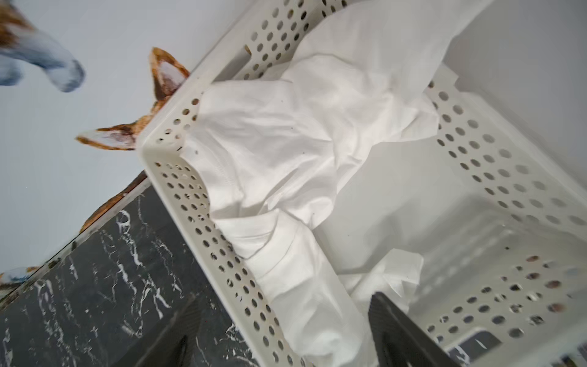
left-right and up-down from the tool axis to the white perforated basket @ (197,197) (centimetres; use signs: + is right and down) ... [-10.7, 3.3]
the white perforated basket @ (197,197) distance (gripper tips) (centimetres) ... 18.9
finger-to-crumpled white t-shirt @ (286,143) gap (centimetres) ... 15.3
